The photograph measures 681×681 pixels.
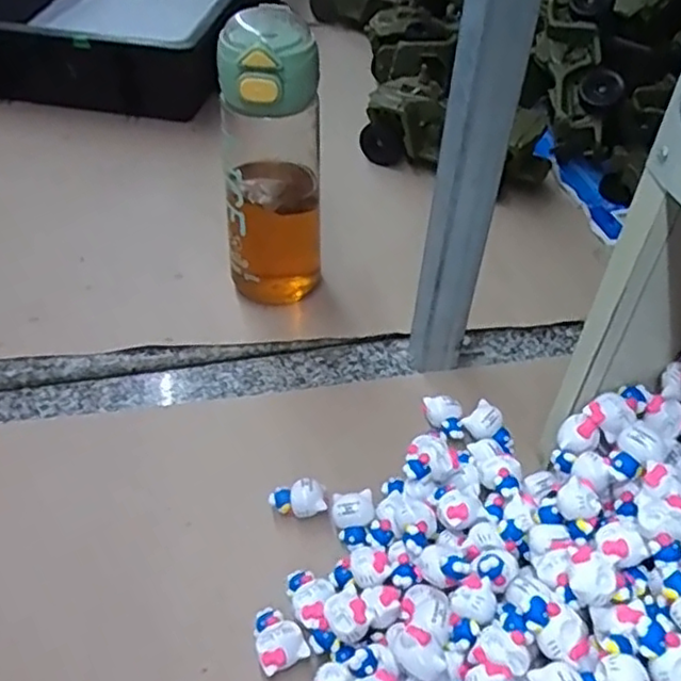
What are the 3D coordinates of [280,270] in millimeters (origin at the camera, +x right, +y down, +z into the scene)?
(-49, -58, 573)

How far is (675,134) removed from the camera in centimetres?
30.0

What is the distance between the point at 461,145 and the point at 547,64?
0.455 metres

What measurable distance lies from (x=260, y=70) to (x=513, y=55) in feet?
0.513

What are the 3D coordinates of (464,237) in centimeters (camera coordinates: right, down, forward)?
(7.9, -6.6, 44.2)

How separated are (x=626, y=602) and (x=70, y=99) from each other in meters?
0.761

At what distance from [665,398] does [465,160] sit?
179mm

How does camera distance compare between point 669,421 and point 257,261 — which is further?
point 257,261

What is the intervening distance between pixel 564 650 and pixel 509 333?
29.1cm

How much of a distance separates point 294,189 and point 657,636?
36.5 centimetres

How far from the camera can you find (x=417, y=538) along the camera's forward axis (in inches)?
15.17

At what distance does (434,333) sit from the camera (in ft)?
1.649

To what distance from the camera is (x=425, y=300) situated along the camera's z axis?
49.4cm

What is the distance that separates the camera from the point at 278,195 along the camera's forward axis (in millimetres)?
513

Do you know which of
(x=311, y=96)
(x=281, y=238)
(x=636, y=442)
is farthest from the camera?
(x=281, y=238)

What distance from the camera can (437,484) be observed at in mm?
428

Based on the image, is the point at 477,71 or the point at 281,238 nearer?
the point at 477,71

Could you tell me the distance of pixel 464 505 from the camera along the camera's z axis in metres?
0.394

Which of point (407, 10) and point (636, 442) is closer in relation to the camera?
point (636, 442)

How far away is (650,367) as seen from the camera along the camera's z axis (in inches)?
15.78

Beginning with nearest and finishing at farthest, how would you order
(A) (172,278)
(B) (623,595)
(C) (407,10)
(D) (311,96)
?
(B) (623,595) → (D) (311,96) → (C) (407,10) → (A) (172,278)

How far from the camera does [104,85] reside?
31.15 inches

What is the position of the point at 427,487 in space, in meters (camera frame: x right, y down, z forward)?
(0.054, 0.090, 0.425)
